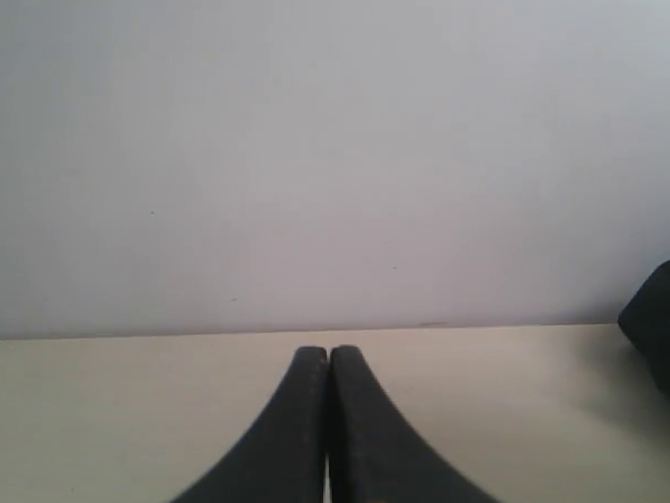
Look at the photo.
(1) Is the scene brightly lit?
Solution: No, the lighting is rather dim and soft.
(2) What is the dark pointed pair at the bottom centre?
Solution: It looks like the two fingers of the gripper.
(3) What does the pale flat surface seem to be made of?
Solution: It seems to be made of light wood or a wood-like laminate.
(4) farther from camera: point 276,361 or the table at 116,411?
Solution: point 276,361
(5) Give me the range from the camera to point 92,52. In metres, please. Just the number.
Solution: 0.616
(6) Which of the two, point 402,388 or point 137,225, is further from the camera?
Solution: point 137,225
